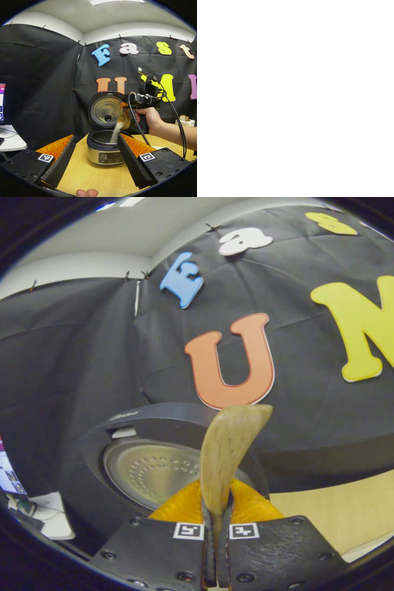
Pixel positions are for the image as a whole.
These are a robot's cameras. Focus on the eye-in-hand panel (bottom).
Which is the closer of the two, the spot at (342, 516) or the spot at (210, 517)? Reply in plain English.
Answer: In this photo, of the spot at (342, 516) and the spot at (210, 517), the one closer to the camera is the spot at (210, 517).
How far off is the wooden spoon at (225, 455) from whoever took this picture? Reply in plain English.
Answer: The distance between the camera and the wooden spoon at (225, 455) comes out to 8.6 centimetres.
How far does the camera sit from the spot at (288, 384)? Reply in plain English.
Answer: The spot at (288, 384) lies at roughly 45.3 centimetres from the camera.
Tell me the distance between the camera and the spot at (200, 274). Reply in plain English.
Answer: The distance between the camera and the spot at (200, 274) comes out to 62.9 centimetres.
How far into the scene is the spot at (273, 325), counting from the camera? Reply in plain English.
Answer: The depth of the spot at (273, 325) is 46.7 centimetres.
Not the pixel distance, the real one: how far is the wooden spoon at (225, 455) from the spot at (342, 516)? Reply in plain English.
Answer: distance from the wooden spoon at (225, 455) to the spot at (342, 516) is roughly 46.0 centimetres
